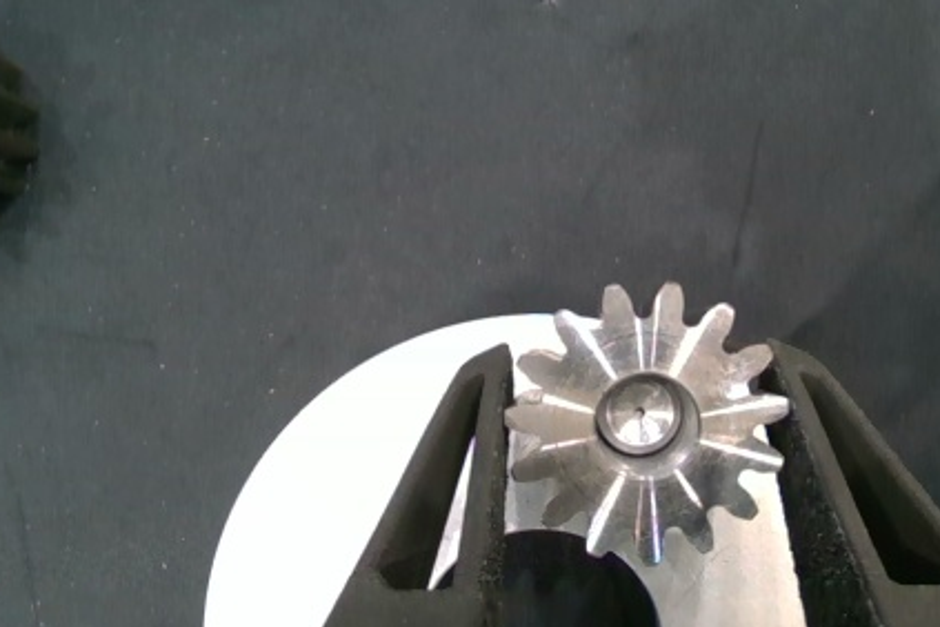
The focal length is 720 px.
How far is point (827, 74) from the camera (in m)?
0.151
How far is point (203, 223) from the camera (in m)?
0.149
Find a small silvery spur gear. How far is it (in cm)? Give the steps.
Pixel: (638, 419)
Endpoints: (625, 548), (671, 283)
Size in pixels = √((671 - 625)² + (548 - 283)²) = 269 px
True size ≈ 3.9 cm
Depth = focal length · true size / size in pixels = 720 · 3.9 / 269 = 10.4 cm
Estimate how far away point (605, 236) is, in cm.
15.1
